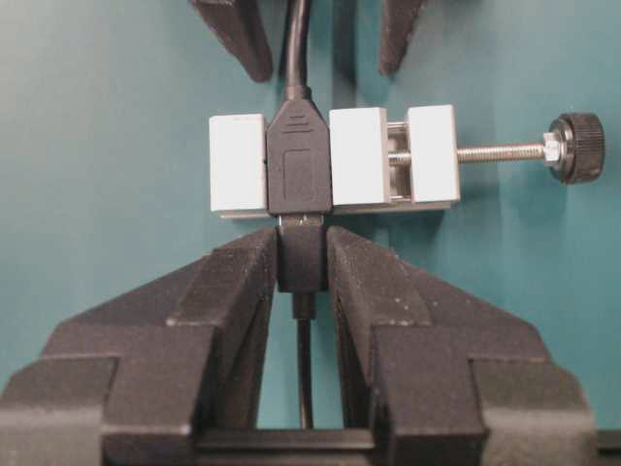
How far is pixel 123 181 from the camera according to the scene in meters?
0.193

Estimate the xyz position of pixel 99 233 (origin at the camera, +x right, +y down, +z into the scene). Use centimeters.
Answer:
(-6.3, -0.3, 19.3)

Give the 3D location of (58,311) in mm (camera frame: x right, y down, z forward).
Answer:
(-75, 21, 191)

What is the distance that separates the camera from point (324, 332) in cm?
18.0

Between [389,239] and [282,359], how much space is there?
4.7 cm

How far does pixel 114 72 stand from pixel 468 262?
12.2 centimetres

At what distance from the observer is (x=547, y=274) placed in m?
0.181

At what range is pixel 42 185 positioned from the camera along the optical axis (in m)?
0.195

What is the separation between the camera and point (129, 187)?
193mm

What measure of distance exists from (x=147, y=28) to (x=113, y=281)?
0.257 feet

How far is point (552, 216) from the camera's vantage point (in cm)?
18.1

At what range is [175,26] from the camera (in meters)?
0.194

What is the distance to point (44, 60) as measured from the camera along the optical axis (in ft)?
0.645

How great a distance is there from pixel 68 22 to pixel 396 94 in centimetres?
10.5

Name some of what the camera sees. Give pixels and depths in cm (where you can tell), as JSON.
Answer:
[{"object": "USB cable", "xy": [303, 360]}, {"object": "black knob", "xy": [574, 148], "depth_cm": 14.2}, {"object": "metal screw", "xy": [505, 151], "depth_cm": 15.0}, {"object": "usb connector", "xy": [299, 170]}, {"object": "teal table", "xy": [98, 116], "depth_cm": 19.5}]
